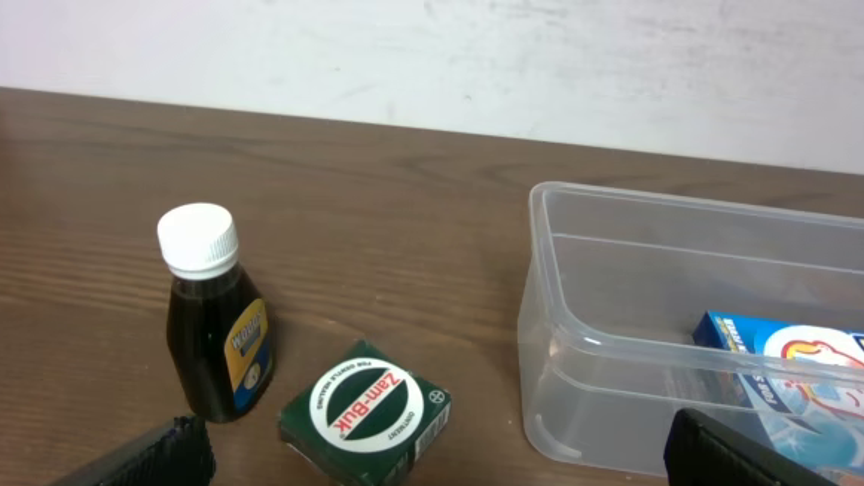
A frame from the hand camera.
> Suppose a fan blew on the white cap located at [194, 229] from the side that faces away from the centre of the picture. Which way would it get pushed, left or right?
right
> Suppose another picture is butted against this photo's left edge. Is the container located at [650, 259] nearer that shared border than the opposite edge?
no
